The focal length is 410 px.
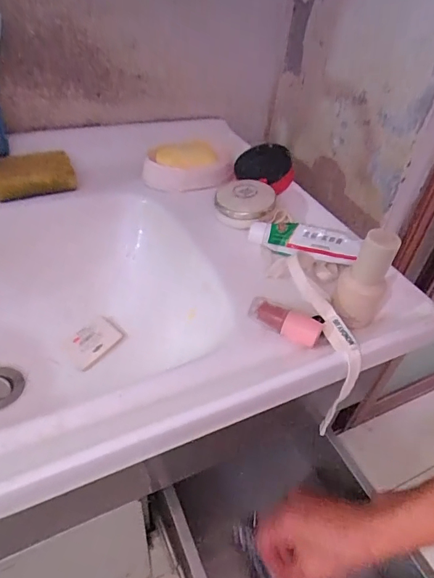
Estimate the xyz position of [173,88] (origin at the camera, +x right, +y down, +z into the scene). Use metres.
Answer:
(-0.063, -0.289, 0.590)

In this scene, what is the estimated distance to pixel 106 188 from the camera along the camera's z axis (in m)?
0.517

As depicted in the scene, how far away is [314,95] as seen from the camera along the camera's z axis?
0.596m

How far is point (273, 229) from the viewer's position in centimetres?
44.9

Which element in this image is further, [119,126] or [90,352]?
[119,126]

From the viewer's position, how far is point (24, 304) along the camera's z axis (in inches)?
19.66

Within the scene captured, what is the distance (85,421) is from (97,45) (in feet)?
1.484

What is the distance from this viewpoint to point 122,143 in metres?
0.539

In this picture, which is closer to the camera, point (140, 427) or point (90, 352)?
point (140, 427)

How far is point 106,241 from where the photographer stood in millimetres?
523

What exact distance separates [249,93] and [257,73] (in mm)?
50

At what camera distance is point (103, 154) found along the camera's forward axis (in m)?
0.524

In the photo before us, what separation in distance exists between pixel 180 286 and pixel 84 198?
168 mm

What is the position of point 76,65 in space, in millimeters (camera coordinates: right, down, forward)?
(-171, -274, 501)

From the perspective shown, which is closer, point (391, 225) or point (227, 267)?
point (227, 267)

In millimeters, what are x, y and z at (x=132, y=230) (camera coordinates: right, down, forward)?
(-108, -75, 523)

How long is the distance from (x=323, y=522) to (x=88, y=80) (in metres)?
0.561

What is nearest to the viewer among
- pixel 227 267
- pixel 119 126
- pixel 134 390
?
pixel 134 390

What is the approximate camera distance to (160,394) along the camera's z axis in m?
0.310

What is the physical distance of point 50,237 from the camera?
50.4 centimetres

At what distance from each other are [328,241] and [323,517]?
26.7cm

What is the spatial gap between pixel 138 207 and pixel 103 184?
0.052 meters

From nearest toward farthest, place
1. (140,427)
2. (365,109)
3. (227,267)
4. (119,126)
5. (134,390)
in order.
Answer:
(140,427) < (134,390) < (227,267) < (365,109) < (119,126)
